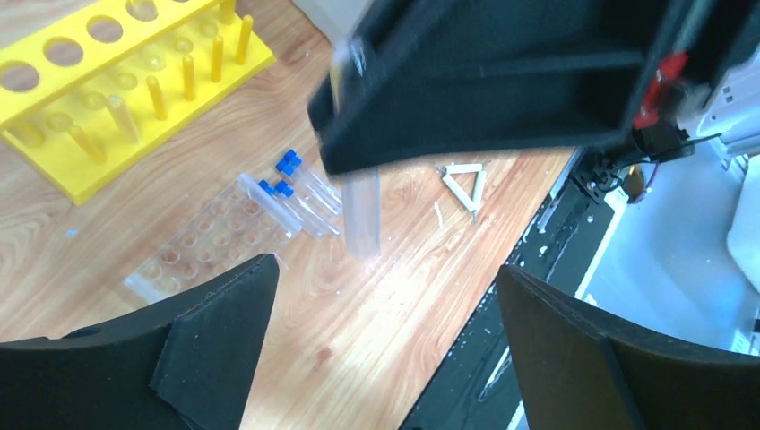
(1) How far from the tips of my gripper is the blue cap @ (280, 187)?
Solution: 27.0 centimeters.
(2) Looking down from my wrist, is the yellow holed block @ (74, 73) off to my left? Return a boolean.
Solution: True
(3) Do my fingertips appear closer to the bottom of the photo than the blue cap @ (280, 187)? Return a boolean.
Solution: True.
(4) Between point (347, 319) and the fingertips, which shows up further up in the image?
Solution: The fingertips.
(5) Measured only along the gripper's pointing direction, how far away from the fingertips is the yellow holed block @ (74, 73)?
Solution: 16.1 centimeters.
